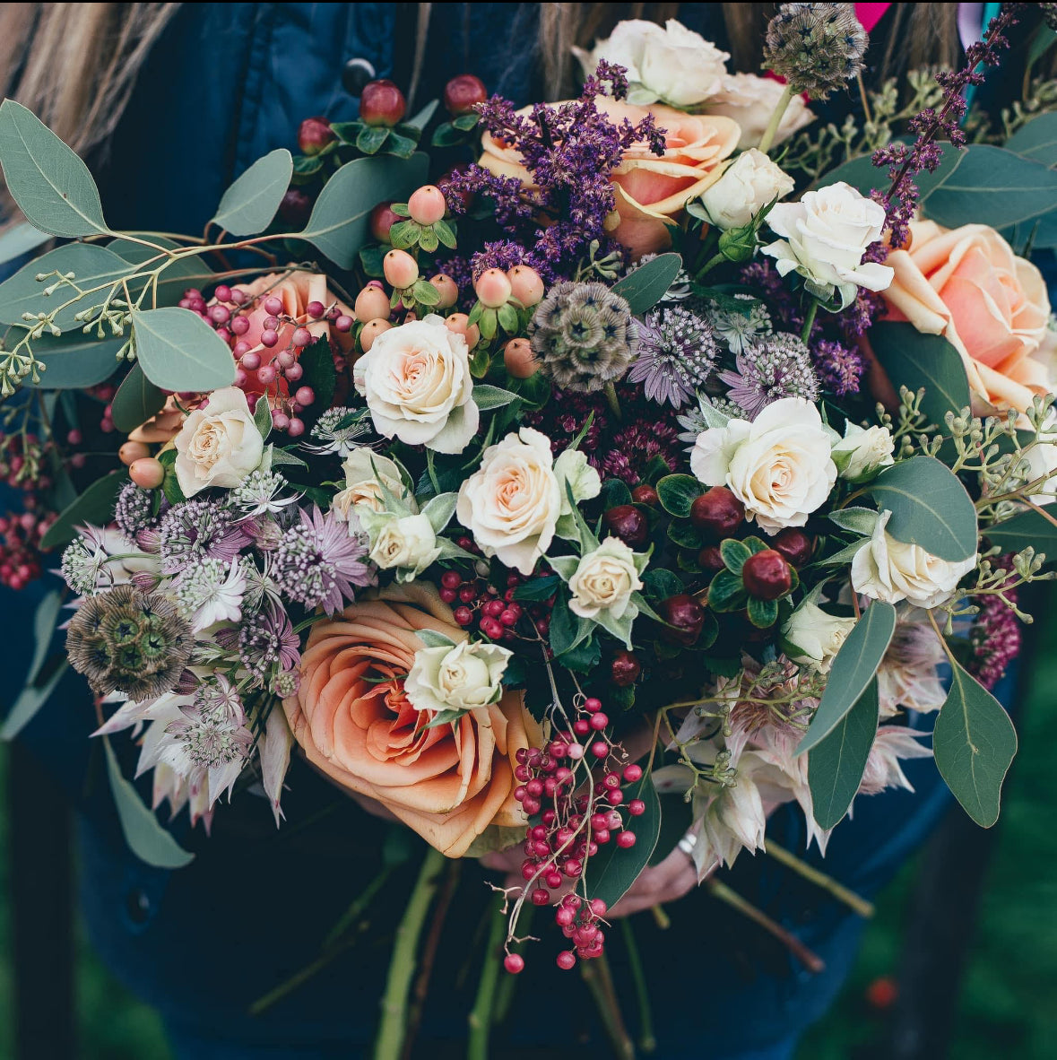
**dist the scabiosa seed pod seen at [128, 642] to the purple statice sprig seen at [557, 169], in inches? A rough figure will do. Say it as you would aloud.**
Eight inches.

**Can you tell whether the peach rose seen at [398, 732] is broader than 6 inches? Answer yes or no.**
No.

**For a two-finger grasp, how wide is the green leaf seen at [974, 745], in inches? A rough figure will do. Say it as you would aloud.**
One inch.

**Is the scabiosa seed pod seen at [128, 642] small enough across to fit a 0.64 inches opening? Answer yes or no.**
No.

**Measure the cream white rose seen at [661, 62] for me, longest side. Measure in inches. A rough figure will do. Say it as you would aloud.**
Two inches.

**How far off is the scabiosa seed pod seen at [128, 642] from whoever took this picture, in inches? A rough figure will do. Say it as you would aloud.**
Seventeen inches.

